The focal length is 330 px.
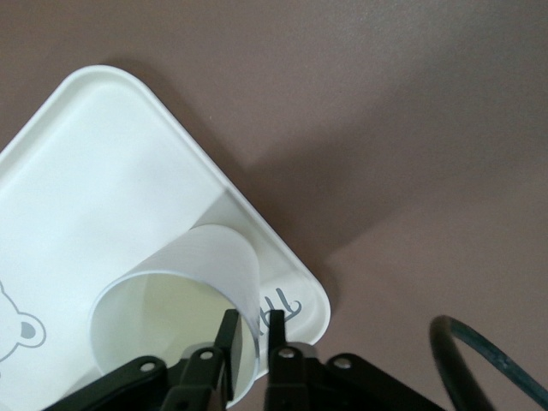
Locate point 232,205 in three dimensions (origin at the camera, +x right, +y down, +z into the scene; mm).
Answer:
(-27, -1, 206)

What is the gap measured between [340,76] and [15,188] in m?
0.216

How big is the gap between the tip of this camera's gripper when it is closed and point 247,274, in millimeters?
26

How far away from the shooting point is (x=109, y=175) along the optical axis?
206 mm

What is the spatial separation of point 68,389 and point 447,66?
1.172 ft

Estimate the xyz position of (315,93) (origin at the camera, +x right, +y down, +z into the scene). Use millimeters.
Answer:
(22, -64, 188)

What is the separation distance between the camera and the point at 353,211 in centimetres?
20.7

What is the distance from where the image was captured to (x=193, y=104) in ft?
0.638

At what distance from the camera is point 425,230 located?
0.681ft

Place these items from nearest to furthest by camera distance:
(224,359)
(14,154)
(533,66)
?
(224,359) < (533,66) < (14,154)

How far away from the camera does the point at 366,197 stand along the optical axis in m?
0.204

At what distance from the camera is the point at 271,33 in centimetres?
18.0

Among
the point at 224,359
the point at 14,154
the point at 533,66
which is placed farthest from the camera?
the point at 14,154

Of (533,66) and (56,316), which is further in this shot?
(56,316)

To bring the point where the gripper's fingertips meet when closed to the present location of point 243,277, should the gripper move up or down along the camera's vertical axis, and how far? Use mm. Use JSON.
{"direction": "up", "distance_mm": 26}

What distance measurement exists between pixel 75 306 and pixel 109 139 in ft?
0.421

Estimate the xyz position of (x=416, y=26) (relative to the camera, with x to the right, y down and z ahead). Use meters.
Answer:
(0.075, -0.096, 0.174)

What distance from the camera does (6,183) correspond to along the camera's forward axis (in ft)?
0.698

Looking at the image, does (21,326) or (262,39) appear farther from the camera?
(21,326)

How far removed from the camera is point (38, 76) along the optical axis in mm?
195

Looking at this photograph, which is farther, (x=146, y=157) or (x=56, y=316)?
(x=56, y=316)

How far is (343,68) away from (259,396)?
0.796 feet

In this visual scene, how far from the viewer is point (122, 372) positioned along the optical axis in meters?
0.107

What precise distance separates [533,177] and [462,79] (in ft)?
0.241

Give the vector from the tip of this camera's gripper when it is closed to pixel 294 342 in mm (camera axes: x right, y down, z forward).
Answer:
(18, -8, -37)

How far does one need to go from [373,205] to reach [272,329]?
105mm

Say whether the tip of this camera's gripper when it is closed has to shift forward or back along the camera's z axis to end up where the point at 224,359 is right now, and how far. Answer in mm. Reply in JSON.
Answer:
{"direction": "back", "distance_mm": 43}
